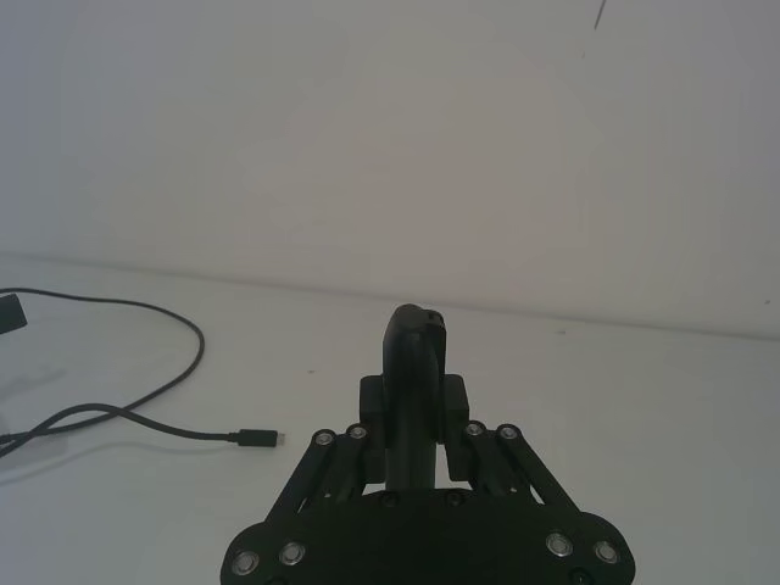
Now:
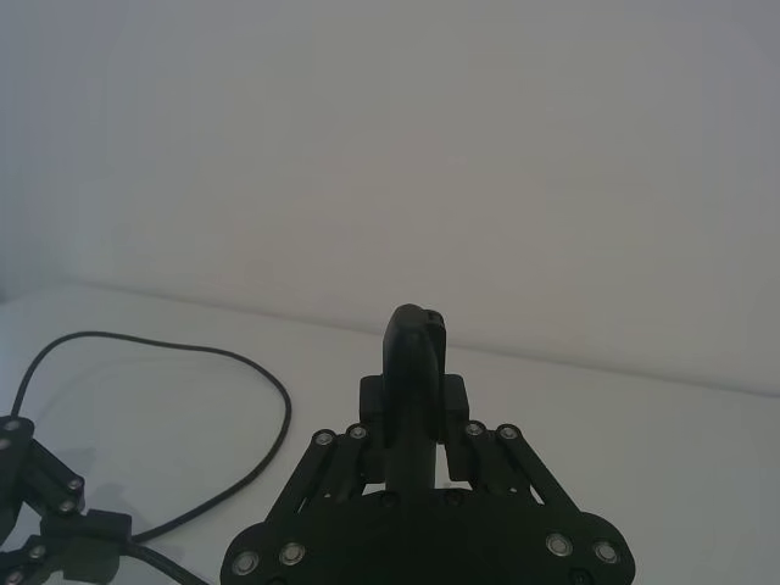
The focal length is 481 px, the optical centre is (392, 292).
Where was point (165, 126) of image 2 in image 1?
[81, 112]
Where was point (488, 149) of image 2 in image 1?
[351, 146]
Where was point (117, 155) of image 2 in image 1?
[33, 134]
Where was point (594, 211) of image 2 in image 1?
[427, 194]
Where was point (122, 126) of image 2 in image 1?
[39, 109]
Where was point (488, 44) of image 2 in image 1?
[347, 69]
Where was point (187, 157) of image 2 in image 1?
[102, 140]
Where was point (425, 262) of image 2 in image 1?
[307, 232]
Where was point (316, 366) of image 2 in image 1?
[219, 312]
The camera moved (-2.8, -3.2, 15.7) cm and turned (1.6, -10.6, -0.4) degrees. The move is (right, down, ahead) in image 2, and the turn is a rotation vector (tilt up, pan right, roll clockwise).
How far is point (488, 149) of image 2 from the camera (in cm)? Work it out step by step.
In image 1: (351, 146)
Lens distortion: small
Corrected for the turn = (351, 146) rotated by (-1.6, 10.6, 0.4) degrees = (441, 160)
Shift in x = 441 - 488 = -47 px
Pixels from centre = 441 - 392 = 49 px
Depth = (focal length * move right - pixels from centre * move ahead) / shift = (481 * (-2.8) - 49 * 15.7) / (-47) = (-1346.8 - 769.3) / (-47) = -2116.1 / (-47) = 45.0 cm
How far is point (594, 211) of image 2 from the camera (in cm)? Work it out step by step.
In image 1: (427, 194)
Lens distortion: small
Corrected for the turn = (427, 194) rotated by (-1.6, 10.6, 0.4) degrees = (519, 206)
Shift in x = 519 - 594 = -75 px
Pixels from centre = 519 - 392 = 127 px
Depth = (focal length * move right - pixels from centre * move ahead) / shift = (481 * (-2.8) - 127 * 15.7) / (-75) = (-1346.8 - 1993.9) / (-75) = -3340.7 / (-75) = 44.5 cm
